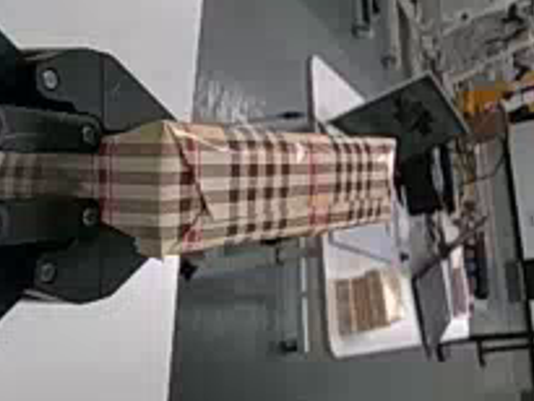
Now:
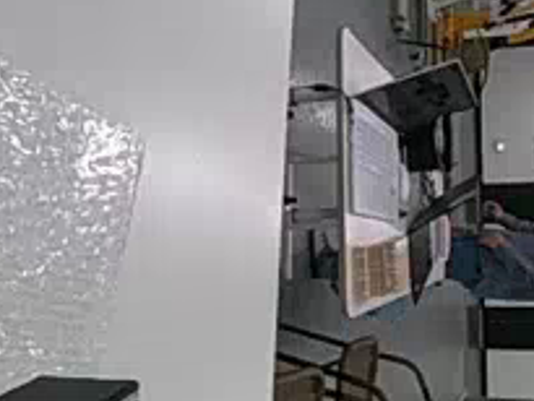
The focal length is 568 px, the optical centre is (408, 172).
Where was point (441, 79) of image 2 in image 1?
[417, 97]
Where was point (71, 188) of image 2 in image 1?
out of view
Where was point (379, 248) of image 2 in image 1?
[364, 279]
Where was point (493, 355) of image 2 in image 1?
out of view
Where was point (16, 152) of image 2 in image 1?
out of view
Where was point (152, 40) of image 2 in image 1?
out of view
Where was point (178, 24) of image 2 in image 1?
out of view
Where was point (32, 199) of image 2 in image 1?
out of view
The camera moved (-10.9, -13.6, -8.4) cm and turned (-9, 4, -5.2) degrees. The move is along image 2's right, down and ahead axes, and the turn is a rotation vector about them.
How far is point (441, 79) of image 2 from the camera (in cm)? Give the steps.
In image 1: (417, 97)
Lens distortion: small
Without the rotation = (417, 97) rotated by (9, -4, 5.2) degrees = (388, 3)
Shift in y = 3 − 79 = -76 px
Pixels from centre = 3 − 172 = -169 px
Depth = (focal length × move down − pixels from centre × move ahead) ÷ shift = (568 × (-13.6) − (-169) × (-8.4)) ÷ (-76) = (-7724.8 − 1419.6) ÷ (-76) = -9144.4 ÷ (-76) = 120.3 cm
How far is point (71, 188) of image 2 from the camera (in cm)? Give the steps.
In image 1: out of view, so can't triangulate
Depth ≈ 29.2 cm
